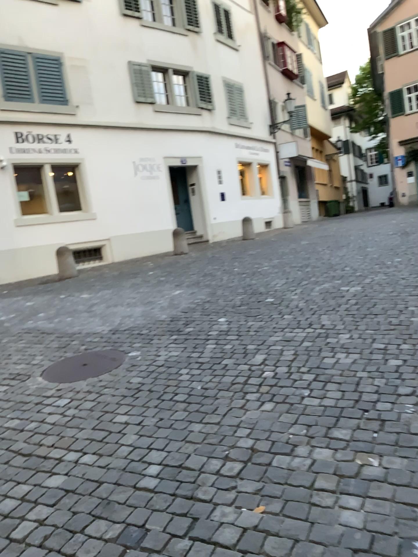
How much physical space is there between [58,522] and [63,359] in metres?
2.43

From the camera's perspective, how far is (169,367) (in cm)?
381

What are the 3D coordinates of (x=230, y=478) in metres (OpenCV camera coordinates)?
(0.11, 0.98, 2.21)

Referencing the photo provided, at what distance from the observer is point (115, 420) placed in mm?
2992

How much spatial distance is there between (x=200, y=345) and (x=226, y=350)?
32 centimetres

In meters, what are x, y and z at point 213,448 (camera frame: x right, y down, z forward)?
(0.03, 0.94, 2.50)

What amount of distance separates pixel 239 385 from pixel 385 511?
4.93 feet

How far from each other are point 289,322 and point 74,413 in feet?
7.20

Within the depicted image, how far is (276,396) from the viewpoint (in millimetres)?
3000

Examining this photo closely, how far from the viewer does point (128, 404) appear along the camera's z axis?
10.5 ft

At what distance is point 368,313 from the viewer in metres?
4.32

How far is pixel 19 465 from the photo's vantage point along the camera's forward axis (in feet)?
8.65

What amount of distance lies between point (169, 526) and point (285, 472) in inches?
23.3

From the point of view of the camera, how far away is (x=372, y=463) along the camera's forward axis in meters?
2.15

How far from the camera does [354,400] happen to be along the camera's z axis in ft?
9.06

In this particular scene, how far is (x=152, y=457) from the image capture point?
2506 millimetres

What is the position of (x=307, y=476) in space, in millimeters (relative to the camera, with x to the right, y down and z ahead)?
(452, 932, 2131)
